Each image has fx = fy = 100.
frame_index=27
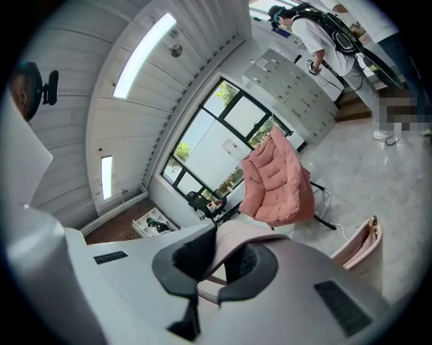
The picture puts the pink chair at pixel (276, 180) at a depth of 0.96 m.
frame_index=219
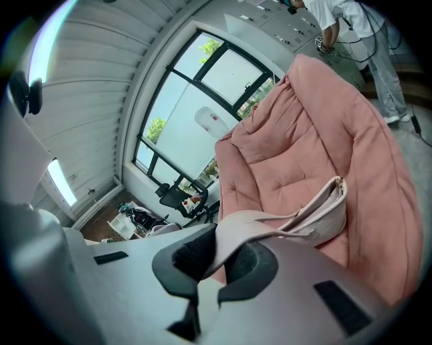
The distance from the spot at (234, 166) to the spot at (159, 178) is 2.63 m.
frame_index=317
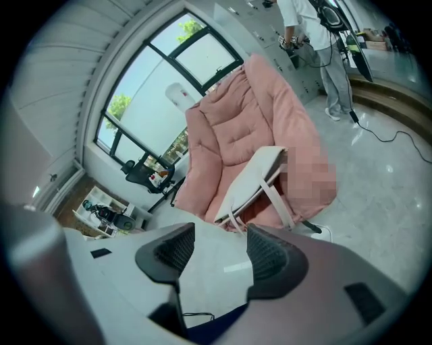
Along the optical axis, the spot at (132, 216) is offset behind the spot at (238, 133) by 1.82 m.
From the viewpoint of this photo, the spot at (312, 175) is 0.16 m away.
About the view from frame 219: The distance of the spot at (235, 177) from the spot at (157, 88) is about 2.36 m.
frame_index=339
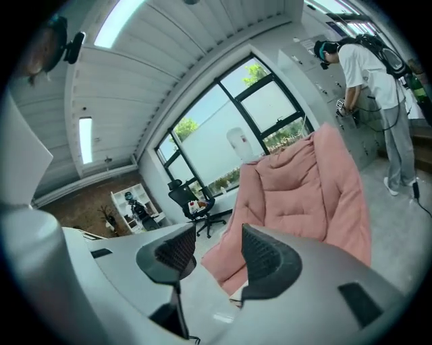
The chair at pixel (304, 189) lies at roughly 0.42 m from the camera.
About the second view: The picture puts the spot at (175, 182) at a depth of 2.44 m.
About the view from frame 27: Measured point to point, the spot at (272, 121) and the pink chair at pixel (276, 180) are 1.90 m apart.
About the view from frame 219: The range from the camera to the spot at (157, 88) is 1.49 m.
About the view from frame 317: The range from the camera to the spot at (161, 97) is 1.47 m.
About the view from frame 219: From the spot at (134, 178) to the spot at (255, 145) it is 3.16 m.
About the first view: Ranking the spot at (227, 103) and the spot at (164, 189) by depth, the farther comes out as the spot at (164, 189).
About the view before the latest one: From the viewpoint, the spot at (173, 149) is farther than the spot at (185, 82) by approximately 0.77 m.
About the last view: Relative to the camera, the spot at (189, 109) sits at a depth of 2.11 m.
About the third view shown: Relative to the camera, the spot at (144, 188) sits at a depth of 2.31 m.
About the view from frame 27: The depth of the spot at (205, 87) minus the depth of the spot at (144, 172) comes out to -0.94 m.
